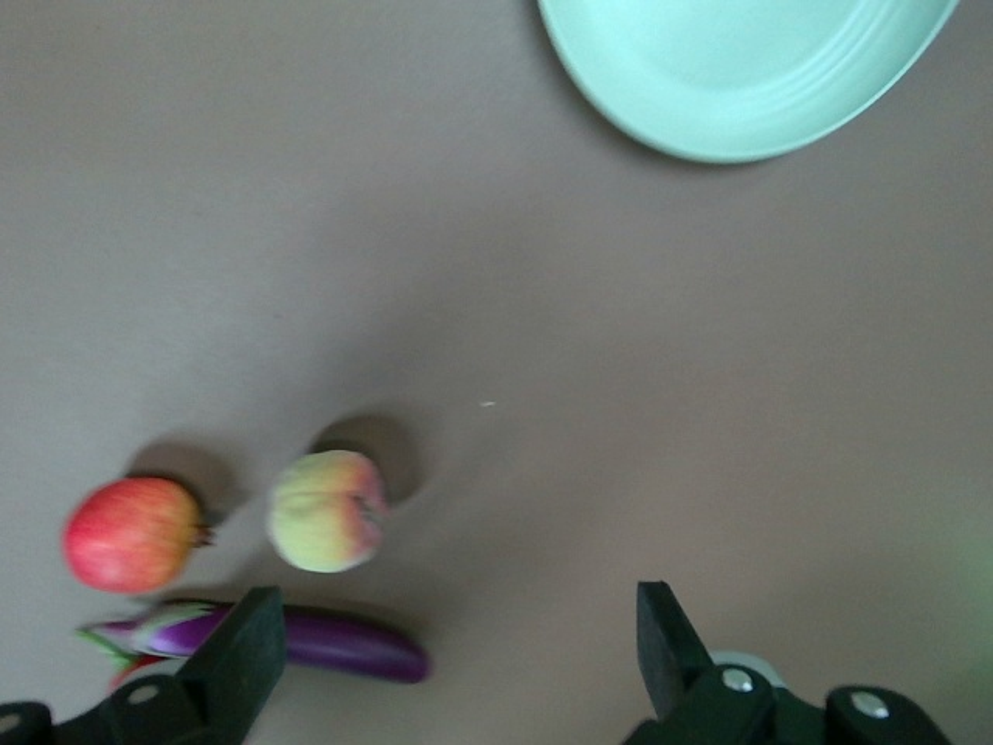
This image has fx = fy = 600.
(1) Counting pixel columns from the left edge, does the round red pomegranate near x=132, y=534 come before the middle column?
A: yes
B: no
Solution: A
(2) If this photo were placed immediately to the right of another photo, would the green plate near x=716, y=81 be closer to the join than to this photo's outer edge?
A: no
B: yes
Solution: A
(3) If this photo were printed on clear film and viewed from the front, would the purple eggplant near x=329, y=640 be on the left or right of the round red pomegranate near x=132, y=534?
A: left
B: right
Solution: B
